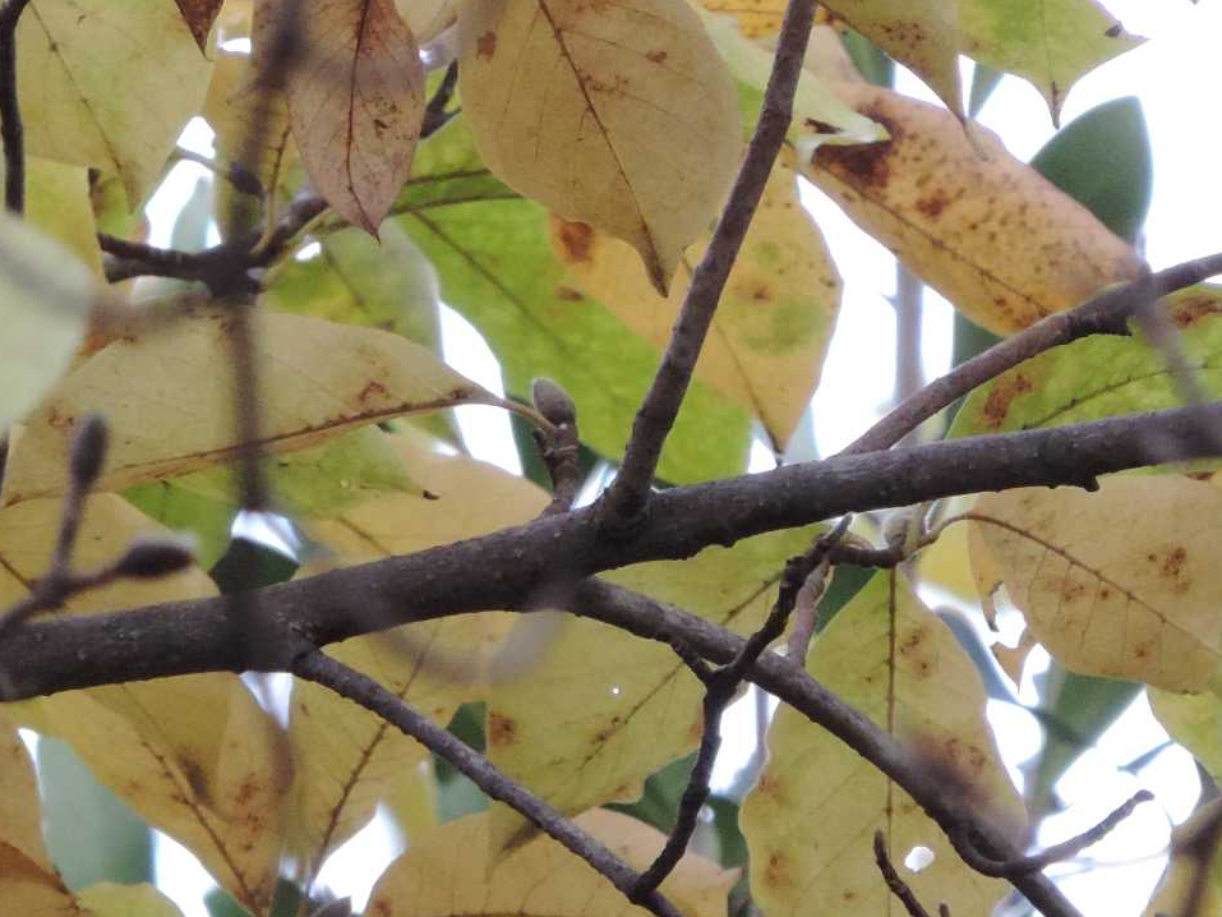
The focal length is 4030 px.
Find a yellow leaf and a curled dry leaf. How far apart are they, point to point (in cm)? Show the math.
Yellow leaf: at (198, 390), depth ~ 85.7 cm
Curled dry leaf: at (358, 90), depth ~ 88.1 cm
Difference in the image plane ~ 7.8 cm
Depth difference = 88.1 - 85.7 = 2.4 cm
Total distance = sqrt(difference in the image plane**2 + depth difference**2) = sqrt(7.8**2 + 2.4**2) = 8.2 cm
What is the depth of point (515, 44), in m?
0.882
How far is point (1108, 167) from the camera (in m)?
1.215
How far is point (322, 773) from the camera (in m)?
1.020
